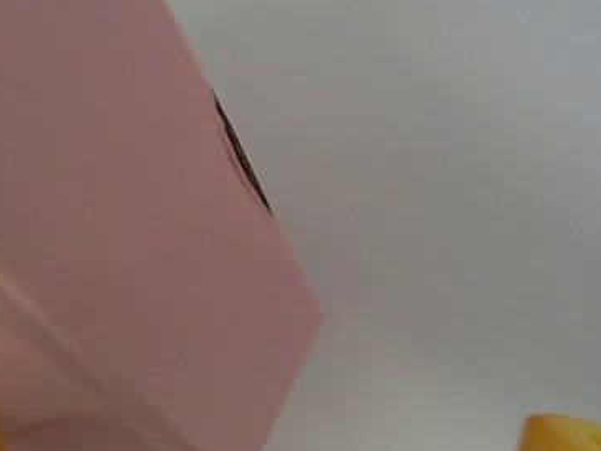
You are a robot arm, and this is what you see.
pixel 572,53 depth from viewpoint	10 inches
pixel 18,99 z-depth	3 inches
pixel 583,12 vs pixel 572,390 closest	pixel 572,390
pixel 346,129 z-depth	11 inches
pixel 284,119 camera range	11 inches
